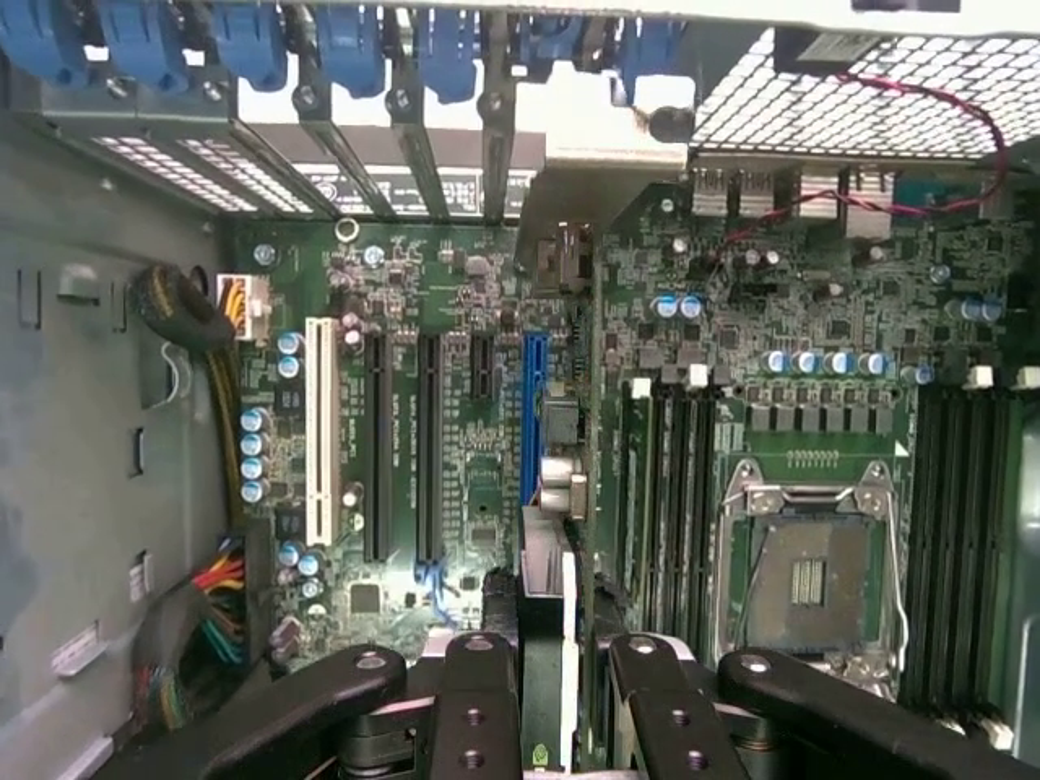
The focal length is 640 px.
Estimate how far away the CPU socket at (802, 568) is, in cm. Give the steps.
Physical span: about 7.7 cm
Edges: (717, 567), (898, 571)
Apparent span = sqrt((898 - 717)^2 + (571 - 567)^2) = 181 px
Depth = focal length * physical span / apparent span = 640 * 7.7 / 181 = 27.2 cm
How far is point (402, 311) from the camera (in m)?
0.251
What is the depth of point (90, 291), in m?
0.167
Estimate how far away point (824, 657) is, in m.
0.265
